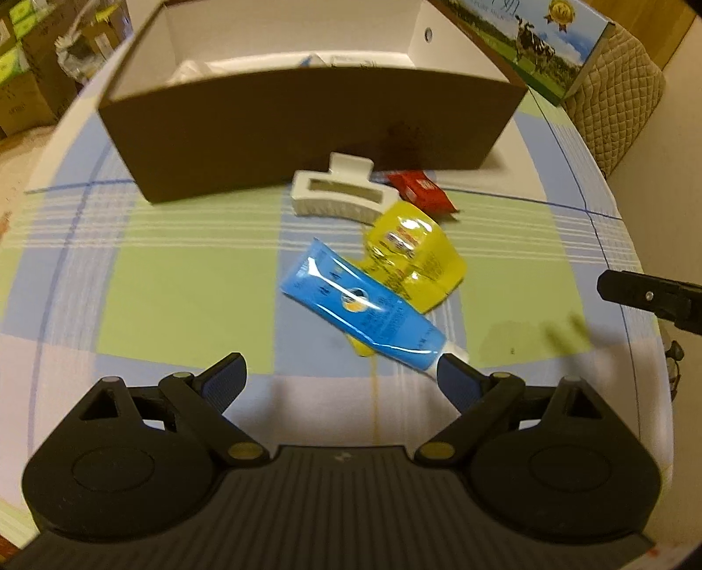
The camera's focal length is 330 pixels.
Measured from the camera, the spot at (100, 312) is 218 mm away.
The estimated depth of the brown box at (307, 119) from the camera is 223 mm.
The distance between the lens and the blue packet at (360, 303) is 232 mm.
